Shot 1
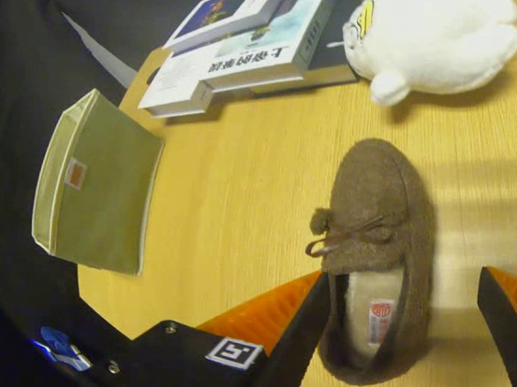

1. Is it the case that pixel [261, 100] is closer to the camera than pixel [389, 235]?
no
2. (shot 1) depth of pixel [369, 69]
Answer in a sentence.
Measured from the camera, pixel [369, 69] is 272 millimetres away.
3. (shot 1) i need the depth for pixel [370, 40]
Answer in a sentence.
The distance from the camera to pixel [370, 40] is 248 millimetres.
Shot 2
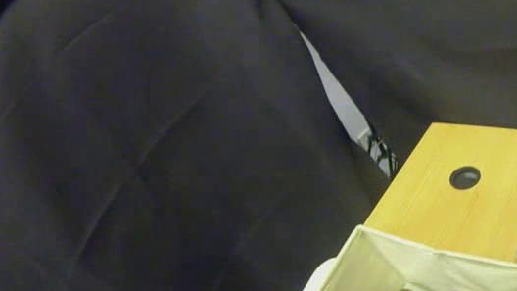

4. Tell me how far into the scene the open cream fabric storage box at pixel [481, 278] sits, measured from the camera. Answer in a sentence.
From the lens, the open cream fabric storage box at pixel [481, 278] is about 210 millimetres away.
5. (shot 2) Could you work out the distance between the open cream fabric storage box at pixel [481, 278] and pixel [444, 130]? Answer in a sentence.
A straight line from the open cream fabric storage box at pixel [481, 278] to pixel [444, 130] would be 508 millimetres long.
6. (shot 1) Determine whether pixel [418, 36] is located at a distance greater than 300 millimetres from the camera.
no
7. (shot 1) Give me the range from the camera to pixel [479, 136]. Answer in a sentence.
Pixel [479, 136] is at a depth of 236 millimetres.
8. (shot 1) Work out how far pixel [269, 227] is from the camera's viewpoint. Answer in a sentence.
The distance between the lens and pixel [269, 227] is 349 millimetres.
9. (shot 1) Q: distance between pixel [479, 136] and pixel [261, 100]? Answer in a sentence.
A straight line from pixel [479, 136] to pixel [261, 100] would be 309 millimetres long.
